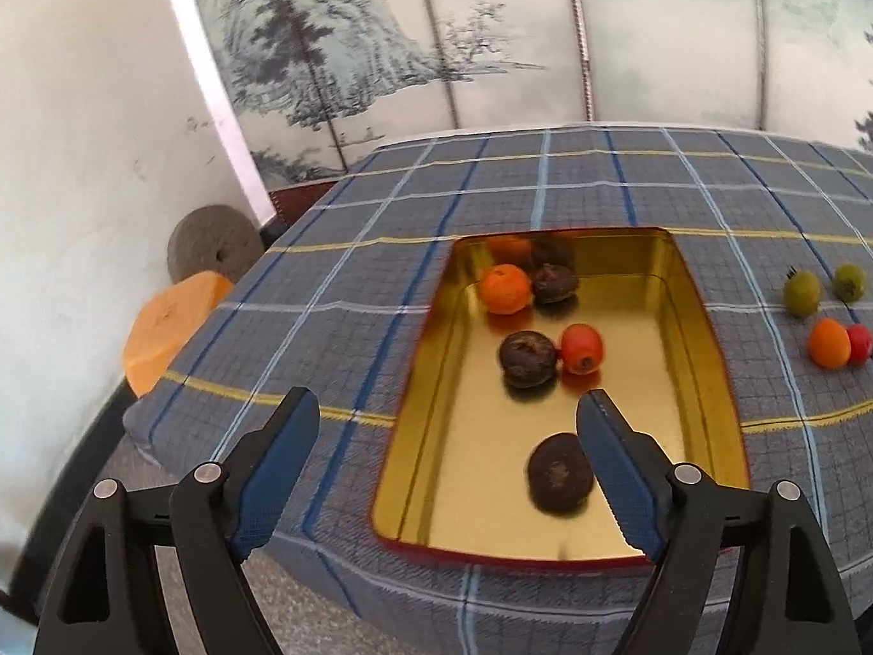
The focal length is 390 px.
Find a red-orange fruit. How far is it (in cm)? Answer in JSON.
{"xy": [581, 348], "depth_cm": 23.2}
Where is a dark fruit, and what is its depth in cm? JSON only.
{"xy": [561, 472], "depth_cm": 17.5}
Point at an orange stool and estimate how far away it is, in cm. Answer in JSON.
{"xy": [171, 326], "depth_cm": 70.4}
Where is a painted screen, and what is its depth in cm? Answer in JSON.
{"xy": [507, 13], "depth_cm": 86.8}
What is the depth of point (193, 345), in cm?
36.8
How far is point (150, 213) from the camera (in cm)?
122.2
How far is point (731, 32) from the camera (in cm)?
61.6
